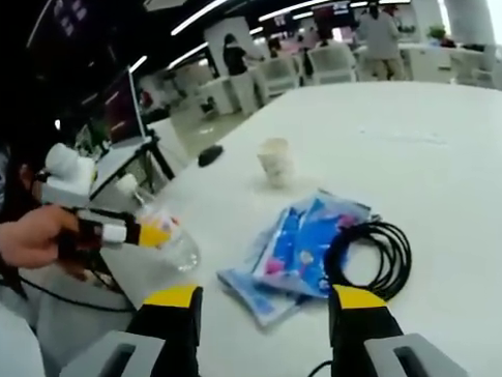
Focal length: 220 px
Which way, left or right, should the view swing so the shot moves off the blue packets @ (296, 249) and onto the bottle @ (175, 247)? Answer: Left
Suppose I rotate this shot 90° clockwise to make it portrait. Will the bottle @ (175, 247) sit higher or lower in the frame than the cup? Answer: Higher
